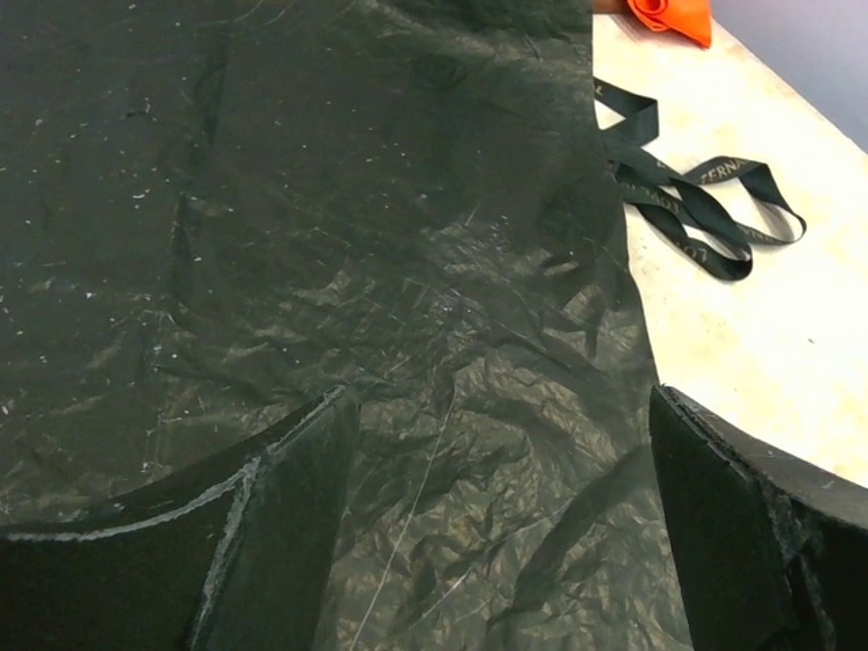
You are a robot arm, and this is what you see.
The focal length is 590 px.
Is the black wrapping sheet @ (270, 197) right of the gripper or left of it? Answer: Going by the photo, left.
How far from the camera would you say the black wrapping sheet is? Use centimeters. Answer: I'd estimate 33.0cm.
